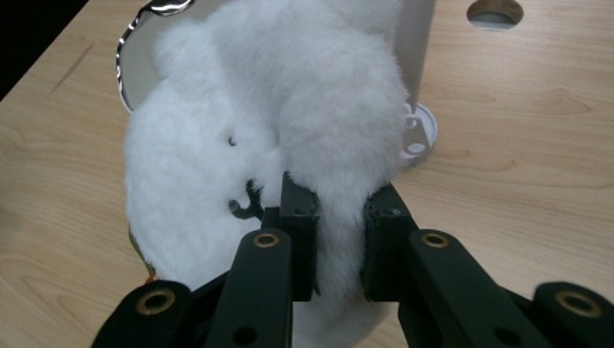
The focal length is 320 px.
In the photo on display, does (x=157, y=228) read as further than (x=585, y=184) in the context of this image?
No

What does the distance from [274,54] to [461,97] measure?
0.23 metres

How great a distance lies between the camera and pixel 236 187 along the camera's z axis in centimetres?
10.8

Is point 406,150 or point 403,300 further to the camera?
point 406,150

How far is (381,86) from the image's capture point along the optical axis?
85 mm

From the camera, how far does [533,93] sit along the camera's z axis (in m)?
0.26

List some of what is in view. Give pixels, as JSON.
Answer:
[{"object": "plush toy", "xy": [290, 122]}]

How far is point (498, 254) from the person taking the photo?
0.22 m

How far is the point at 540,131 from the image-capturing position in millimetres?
248

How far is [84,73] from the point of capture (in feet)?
1.31

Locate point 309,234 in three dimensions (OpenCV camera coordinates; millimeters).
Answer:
(1, 15, 77)

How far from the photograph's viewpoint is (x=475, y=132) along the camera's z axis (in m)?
0.26

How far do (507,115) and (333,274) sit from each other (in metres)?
0.25

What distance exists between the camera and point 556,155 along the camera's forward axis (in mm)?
237

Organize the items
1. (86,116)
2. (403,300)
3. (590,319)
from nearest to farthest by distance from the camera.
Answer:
(590,319), (403,300), (86,116)

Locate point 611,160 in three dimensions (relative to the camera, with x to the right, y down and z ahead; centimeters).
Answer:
(22.3, -1.0, 22.9)

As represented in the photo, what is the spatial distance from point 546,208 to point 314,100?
22.3 centimetres

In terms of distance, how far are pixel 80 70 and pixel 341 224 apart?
0.46 m
